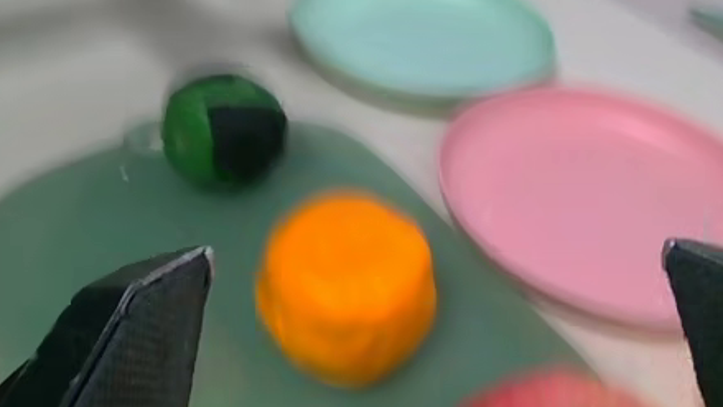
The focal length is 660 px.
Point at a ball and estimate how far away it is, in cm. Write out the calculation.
Pixel: (224, 127)
Edge pixels: (162, 130), (287, 130)
Size in the image = 287 - 162 = 125 px
Physical size ≈ 6.0 cm
Distance = focal length · physical size / size in the image = 660 · 6.0 / 125 = 31.7 cm
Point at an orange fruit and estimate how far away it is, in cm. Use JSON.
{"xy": [345, 290], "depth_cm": 22.8}
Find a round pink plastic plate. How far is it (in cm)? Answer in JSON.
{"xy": [572, 183], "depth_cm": 37.7}
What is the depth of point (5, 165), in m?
0.341
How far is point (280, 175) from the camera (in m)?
0.354
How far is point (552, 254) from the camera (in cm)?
32.8
